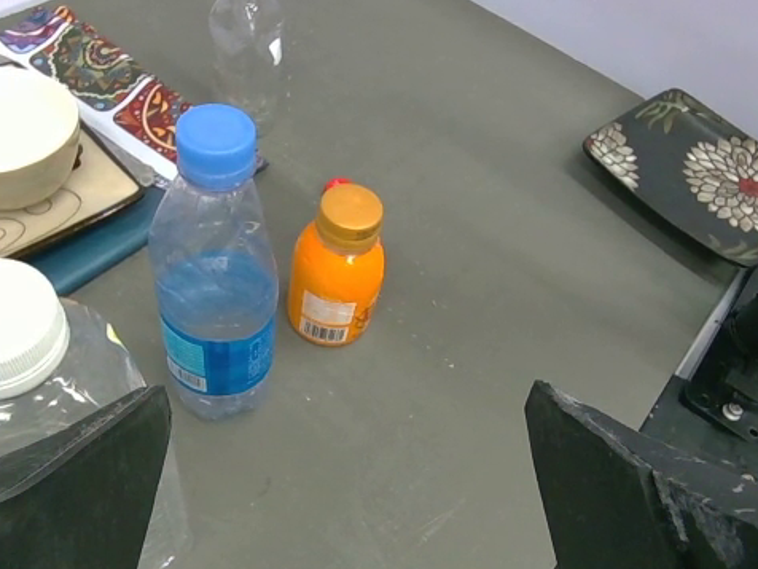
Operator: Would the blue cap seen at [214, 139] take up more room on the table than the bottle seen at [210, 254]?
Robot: no
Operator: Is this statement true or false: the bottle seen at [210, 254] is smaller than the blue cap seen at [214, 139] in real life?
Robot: false
